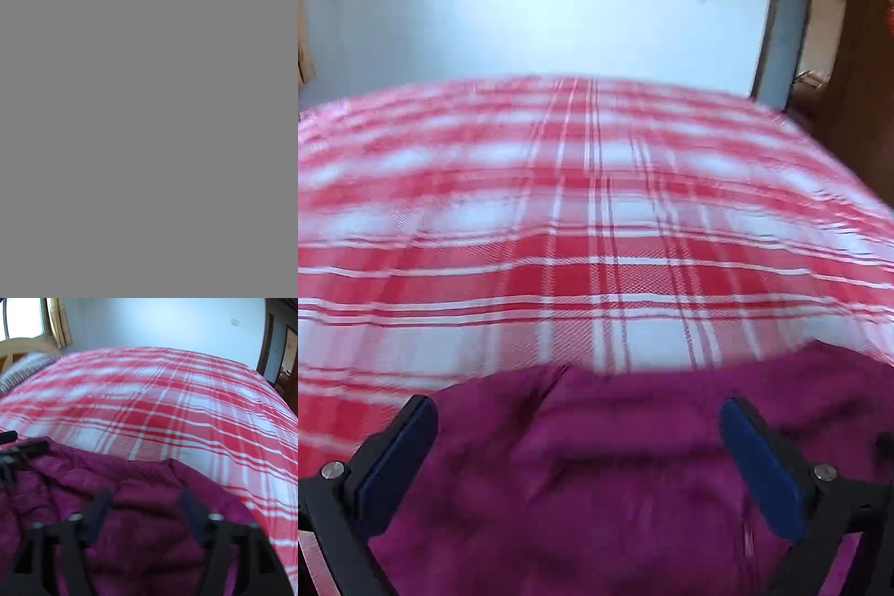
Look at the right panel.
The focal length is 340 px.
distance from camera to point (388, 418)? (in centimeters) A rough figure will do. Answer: The z-distance from the camera to point (388, 418) is 19 centimeters.
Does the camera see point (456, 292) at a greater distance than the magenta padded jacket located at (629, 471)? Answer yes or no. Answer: yes
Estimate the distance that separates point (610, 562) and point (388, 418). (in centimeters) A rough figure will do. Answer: A string stretched from point (610, 562) to point (388, 418) would measure 17 centimeters.
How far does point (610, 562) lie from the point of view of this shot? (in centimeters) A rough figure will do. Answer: The distance from the camera to point (610, 562) is 14 centimeters.
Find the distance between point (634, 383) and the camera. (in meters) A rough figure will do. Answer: The range from the camera to point (634, 383) is 0.22 meters.
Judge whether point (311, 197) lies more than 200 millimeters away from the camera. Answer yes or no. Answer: yes
